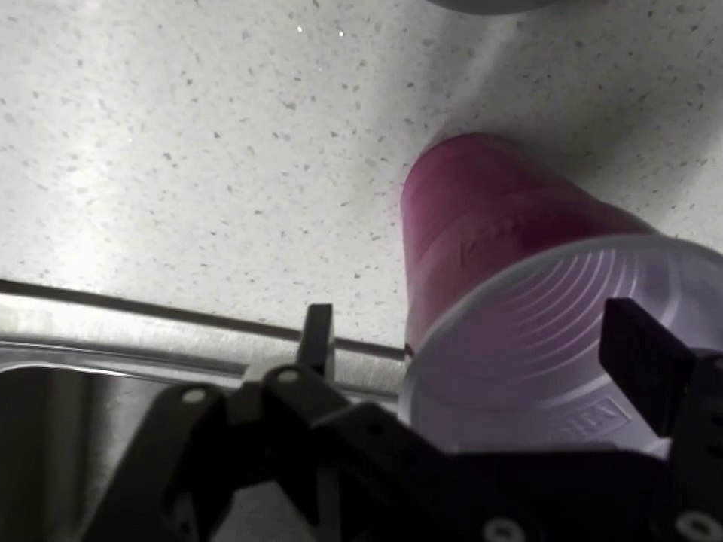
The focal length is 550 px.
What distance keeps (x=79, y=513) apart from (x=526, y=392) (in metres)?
0.30

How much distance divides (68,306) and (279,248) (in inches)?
3.90

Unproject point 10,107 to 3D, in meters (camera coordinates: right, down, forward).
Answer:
(-0.126, -0.059, 0.199)

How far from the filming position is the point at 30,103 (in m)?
0.20

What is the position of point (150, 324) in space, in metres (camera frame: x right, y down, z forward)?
(-0.098, 0.025, 0.257)

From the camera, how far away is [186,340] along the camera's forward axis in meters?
0.26

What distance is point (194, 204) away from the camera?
22.5 cm

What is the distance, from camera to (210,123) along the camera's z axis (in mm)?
208

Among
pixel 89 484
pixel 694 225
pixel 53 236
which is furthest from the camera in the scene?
pixel 89 484

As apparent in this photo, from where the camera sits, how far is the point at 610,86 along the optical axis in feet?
0.70

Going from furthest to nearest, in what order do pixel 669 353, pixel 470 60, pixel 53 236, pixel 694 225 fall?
pixel 694 225 > pixel 53 236 > pixel 470 60 > pixel 669 353

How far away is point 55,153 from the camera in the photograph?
0.687ft

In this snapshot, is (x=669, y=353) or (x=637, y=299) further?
(x=637, y=299)

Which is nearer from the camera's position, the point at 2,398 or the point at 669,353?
the point at 669,353

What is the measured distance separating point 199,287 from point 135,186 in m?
0.05

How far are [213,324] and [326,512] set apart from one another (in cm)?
17.1

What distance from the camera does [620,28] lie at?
0.20 m

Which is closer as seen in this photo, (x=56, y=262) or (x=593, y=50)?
(x=593, y=50)

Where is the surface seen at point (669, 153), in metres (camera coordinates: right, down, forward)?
(0.130, -0.049, 0.233)

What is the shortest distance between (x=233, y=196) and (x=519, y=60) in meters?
0.12

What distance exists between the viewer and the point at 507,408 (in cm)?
18.7

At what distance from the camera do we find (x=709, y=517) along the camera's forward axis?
7.2 centimetres

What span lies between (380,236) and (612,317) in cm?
10.9
